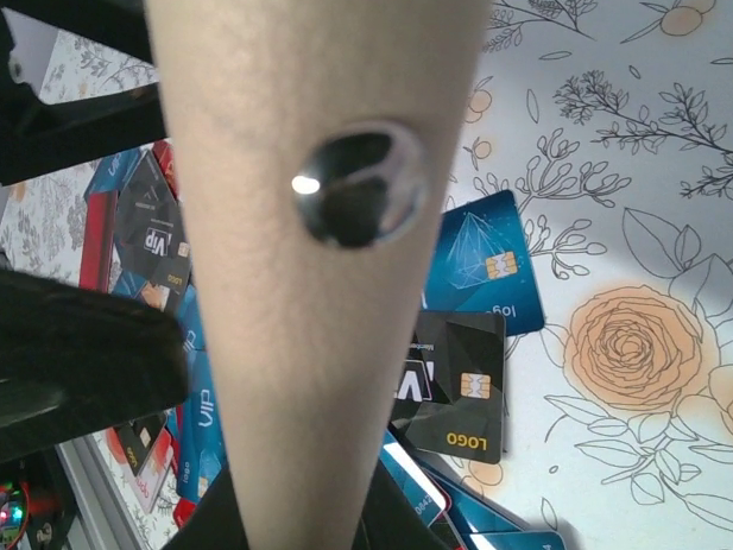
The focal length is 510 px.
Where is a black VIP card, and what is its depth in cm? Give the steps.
Position in the image: (449, 391)
Edges: (445, 452), (451, 312)
Apparent span = √((451 − 445)² + (452 − 312)²) = 140 px
Real span ≈ 5.3 cm
Distance from the camera = focal length × real span ÷ apparent span = 510 × 5.3 ÷ 140 = 19.3 cm
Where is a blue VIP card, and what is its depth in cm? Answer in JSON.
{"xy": [480, 280], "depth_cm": 19.4}
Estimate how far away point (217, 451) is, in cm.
27.9
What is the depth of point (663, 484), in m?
0.15
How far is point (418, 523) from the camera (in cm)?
6.0
